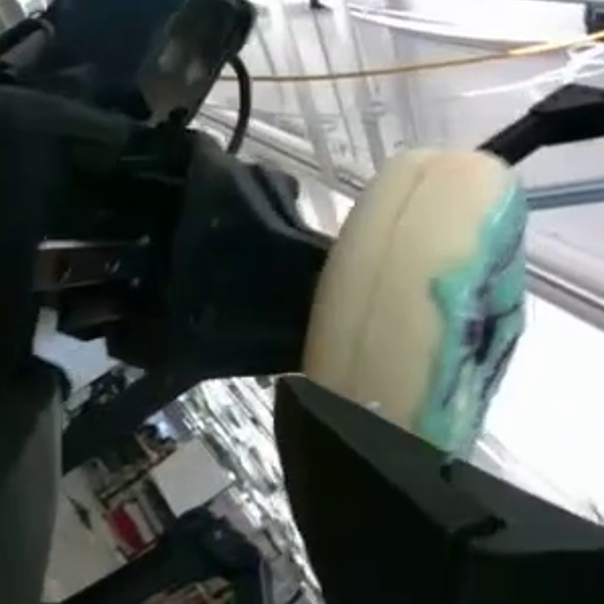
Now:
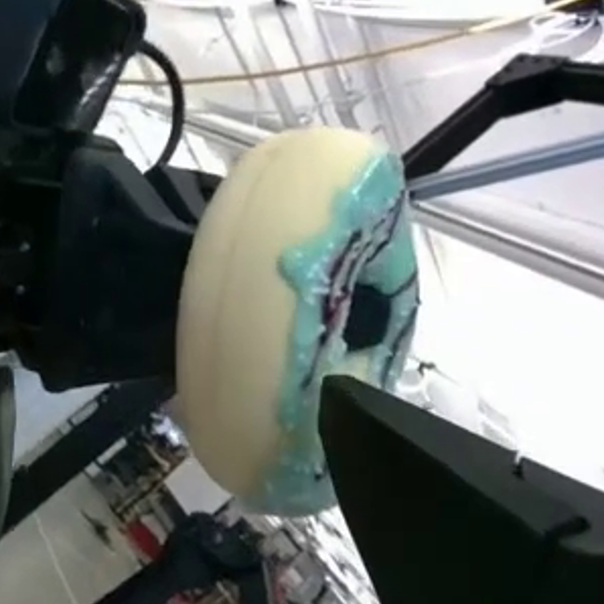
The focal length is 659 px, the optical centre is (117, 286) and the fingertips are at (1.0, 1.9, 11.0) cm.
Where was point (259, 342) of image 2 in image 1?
[403, 360]
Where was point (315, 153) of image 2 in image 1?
[463, 176]
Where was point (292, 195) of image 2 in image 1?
[443, 217]
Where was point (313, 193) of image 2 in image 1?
[463, 216]
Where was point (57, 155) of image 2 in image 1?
[173, 151]
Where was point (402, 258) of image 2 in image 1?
[512, 283]
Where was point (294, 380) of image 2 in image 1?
[437, 399]
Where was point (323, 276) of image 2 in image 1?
[471, 301]
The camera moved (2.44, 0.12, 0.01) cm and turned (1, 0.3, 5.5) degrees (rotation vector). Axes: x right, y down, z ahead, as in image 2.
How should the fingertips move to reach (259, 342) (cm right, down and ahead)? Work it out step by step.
In image 1: (403, 360)
Lens distortion: small
With the camera's turn undone = (403, 360) rotated by (-1, -0.3, -5.5) degrees = (406, 344)
Shift in x = 406 - 259 = 147 px
Pixels from centre = 406 - 117 = 289 px
Depth = (focal length × move right - pixels from centre × move ahead) / shift = (659 × 2.44 - 289 × 0.01) / 147 = (1607.96 - 2.89) / 147 = 1605.07 / 147 = 10.9 cm
Right of the camera = (x - centre x) × depth / focal length = (259 - 117) × 10.9 / 659 = 2.3 cm
Down from the camera = (y - centre y) × depth / focal length = (342 - 286) × 10.9 / 659 = 0.9 cm
From the fingertips = (right, down, depth) - fingertips = (2.3, 0.9, 10.9) - (1.0, 1.9, 11.0) = (1.3, -1.0, -0.1) cm
Between the fingers? yes
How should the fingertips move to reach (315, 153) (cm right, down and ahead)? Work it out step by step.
In image 1: (463, 176)
Lens distortion: small
With the camera's turn undone = (463, 176) rotated by (-1, -0.3, -5.5) degrees = (446, 156)
Shift in x = 446 - 315 = 131 px
Pixels from centre = 446 - 117 = 329 px
Depth = (focal length × move right - pixels from centre × move ahead) / shift = (659 × 2.44 - 329 × 0.01) / 131 = (1607.96 - 3.29) / 131 = 1604.67 / 131 = 12.2 cm
Right of the camera = (x - centre x) × depth / focal length = (315 - 117) × 12.2 / 659 = 3.7 cm
Down from the camera = (y - centre y) × depth / focal length = (153 - 286) × 12.2 / 659 = -2.5 cm
From the fingertips = (right, down, depth) - fingertips = (3.7, -2.5, 12.2) - (1.0, 1.9, 11.0) = (2.7, -4.4, 1.2) cm
Between the fingers? no
